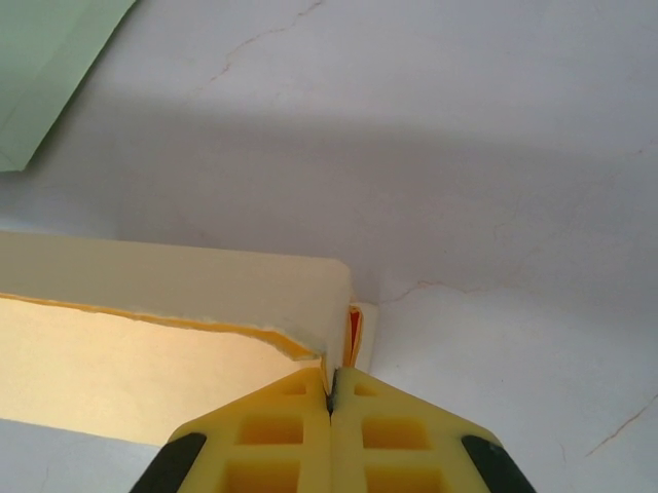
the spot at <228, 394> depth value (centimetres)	10
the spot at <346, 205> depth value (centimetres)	21
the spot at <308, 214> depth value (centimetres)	21
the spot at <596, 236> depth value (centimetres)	18
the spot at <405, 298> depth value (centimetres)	20
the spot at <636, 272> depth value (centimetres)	18
